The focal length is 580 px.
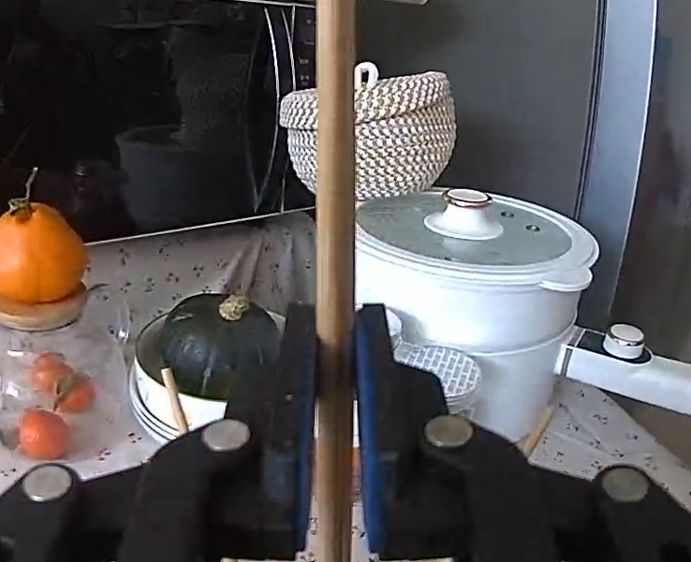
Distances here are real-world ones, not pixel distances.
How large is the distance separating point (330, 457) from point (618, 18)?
623 mm

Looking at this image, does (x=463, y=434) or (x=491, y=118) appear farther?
(x=491, y=118)

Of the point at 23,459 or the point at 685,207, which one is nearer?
the point at 23,459

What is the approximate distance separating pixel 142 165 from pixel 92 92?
91mm

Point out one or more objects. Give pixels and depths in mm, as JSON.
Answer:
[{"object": "wooden chopstick", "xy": [330, 112], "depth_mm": 102}]

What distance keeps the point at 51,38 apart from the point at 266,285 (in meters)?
0.401

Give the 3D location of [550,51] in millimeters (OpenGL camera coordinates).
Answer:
(250, 268, -622)

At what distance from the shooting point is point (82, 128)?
472 millimetres

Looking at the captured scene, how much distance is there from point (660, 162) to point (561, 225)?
272 mm

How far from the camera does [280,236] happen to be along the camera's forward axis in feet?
2.382

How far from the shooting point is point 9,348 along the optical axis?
37.4 cm

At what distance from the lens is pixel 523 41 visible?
646 mm

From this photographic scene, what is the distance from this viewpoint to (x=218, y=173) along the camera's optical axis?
59.5 centimetres

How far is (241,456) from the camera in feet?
0.261

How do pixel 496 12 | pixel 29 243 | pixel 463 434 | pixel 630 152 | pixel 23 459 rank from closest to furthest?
pixel 463 434
pixel 29 243
pixel 23 459
pixel 630 152
pixel 496 12

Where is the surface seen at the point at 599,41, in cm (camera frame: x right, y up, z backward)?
(29.7, 26.4, -57.5)

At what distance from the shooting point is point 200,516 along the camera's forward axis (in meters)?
0.067

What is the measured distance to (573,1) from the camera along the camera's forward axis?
22.89 inches
